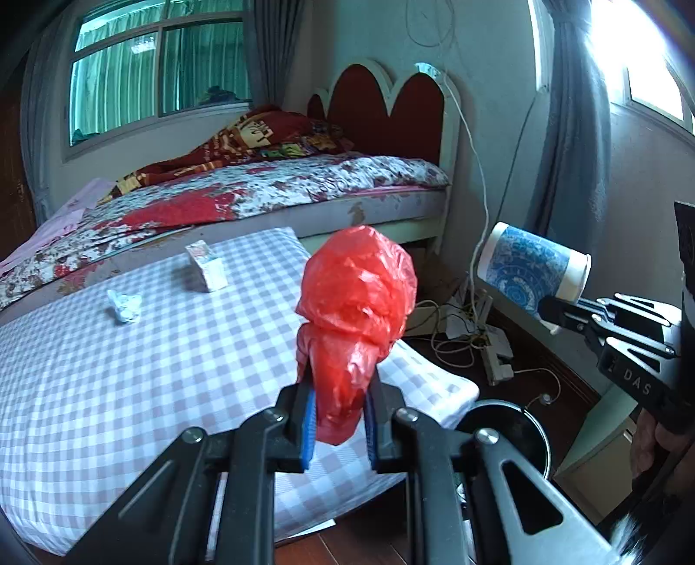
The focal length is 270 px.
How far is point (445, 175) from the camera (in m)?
0.87
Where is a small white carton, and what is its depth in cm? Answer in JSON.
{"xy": [207, 270], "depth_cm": 36.8}
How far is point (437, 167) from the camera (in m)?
0.90
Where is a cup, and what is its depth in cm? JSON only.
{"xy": [532, 272], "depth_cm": 15.4}
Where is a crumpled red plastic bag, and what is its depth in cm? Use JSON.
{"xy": [356, 317], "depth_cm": 10.0}
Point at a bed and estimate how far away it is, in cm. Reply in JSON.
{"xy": [260, 196], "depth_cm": 62.7}
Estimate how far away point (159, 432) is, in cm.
19.4
